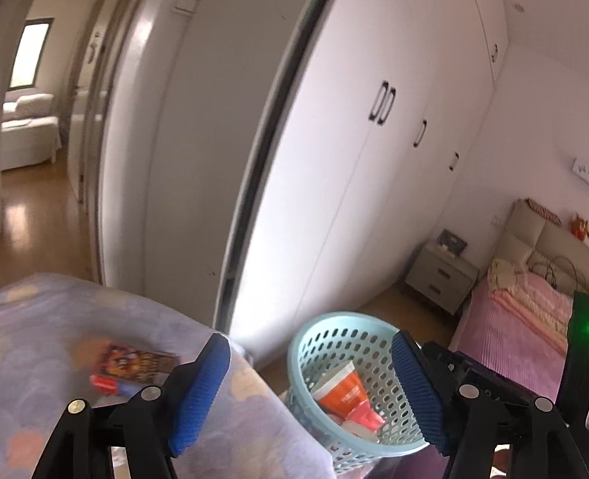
(1) What is the depth value of point x=380, y=41?
Solution: about 0.53 m
(2) What is the depth value of point x=85, y=247?
Solution: about 1.43 m
(3) What is the depth value of point x=370, y=301?
Solution: about 1.80 m
